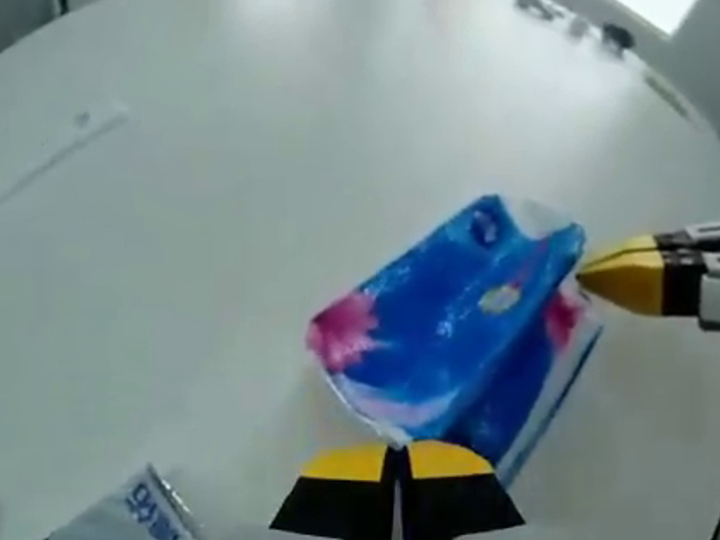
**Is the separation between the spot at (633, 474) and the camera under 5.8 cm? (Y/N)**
N.

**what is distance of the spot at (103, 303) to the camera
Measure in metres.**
0.16 m.

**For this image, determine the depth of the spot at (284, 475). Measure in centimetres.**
13 cm.

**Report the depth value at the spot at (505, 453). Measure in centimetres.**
14 cm.

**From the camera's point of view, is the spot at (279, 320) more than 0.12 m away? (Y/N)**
Y.

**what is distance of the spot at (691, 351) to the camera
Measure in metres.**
0.20 m.

